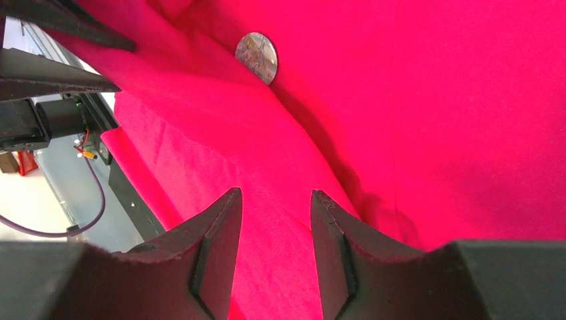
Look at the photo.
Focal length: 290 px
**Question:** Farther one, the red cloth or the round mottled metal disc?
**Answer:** the round mottled metal disc

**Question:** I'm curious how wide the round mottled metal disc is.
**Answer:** 2.8 cm

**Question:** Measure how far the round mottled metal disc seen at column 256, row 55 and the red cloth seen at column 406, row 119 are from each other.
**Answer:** 12.4 cm

